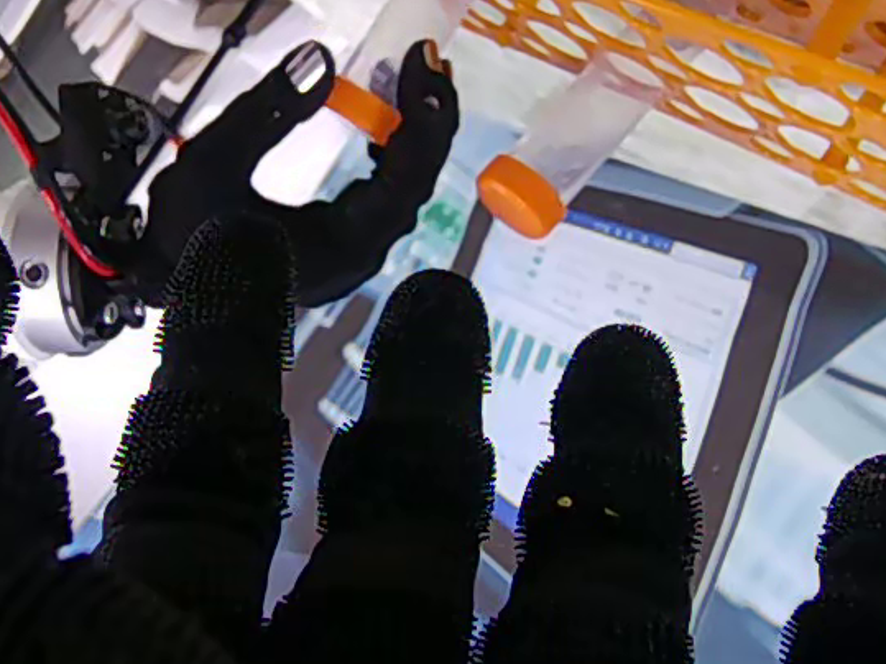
What would the free tube measure tip to tip, in inches?
At its longest, the free tube measures roughly 2.8 in.
Estimate the free tube's real width, not how big it looks in the image. Measure in inches.
The free tube measures 1.3 in across.
Quick one: depth of the free tube, in inches?
The scene depth at the free tube is 12.6 in.
